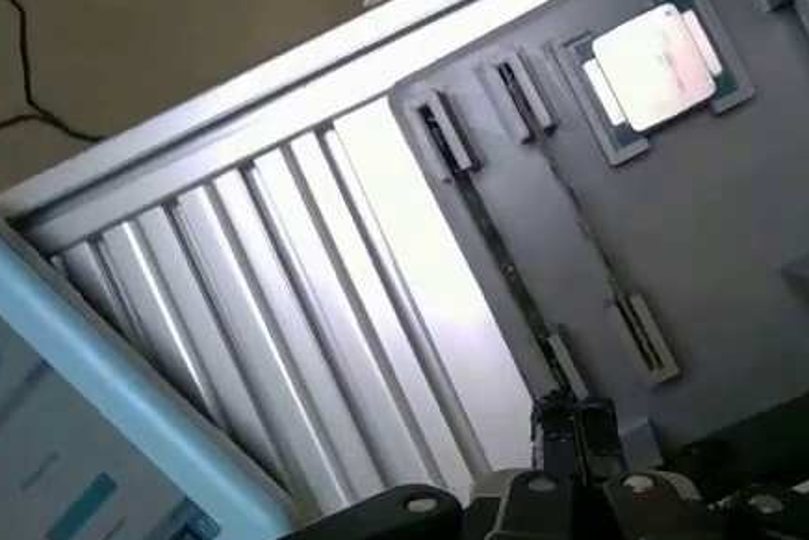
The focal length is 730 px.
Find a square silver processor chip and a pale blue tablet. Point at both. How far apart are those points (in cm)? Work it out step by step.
Square silver processor chip: at (655, 65), depth: about 29.3 cm
Pale blue tablet: at (78, 490), depth: about 30.0 cm
Gap in the image plane: about 29.5 cm
Depth gap = 30.0 - 29.3 = 0.7 cm
Distance = sqrt(gap in the image plane^2 + depth gap^2) = sqrt(29.5^2 + 0.7^2) = 29.5 cm
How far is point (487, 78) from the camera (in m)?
0.311
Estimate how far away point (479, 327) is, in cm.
32.1
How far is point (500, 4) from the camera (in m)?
0.318
